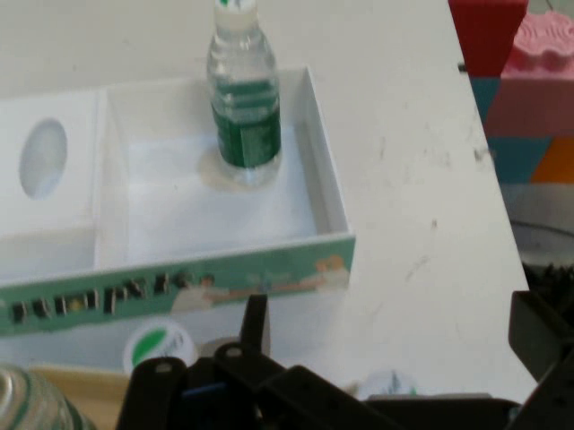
* **straight-line distance pixel x=265, y=60 to the green-and-white cap near x=158, y=347:** 261 millimetres.
* **can see the white box:** 1.
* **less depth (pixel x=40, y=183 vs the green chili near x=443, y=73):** Not visible.
